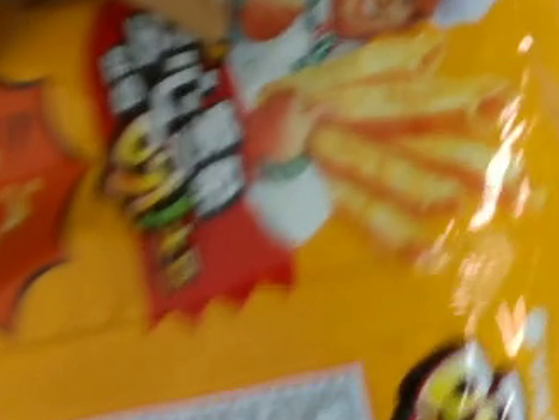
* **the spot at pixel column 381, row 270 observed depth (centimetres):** 18.8
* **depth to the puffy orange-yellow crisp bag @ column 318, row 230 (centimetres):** 19.3
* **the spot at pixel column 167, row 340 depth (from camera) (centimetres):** 20.6
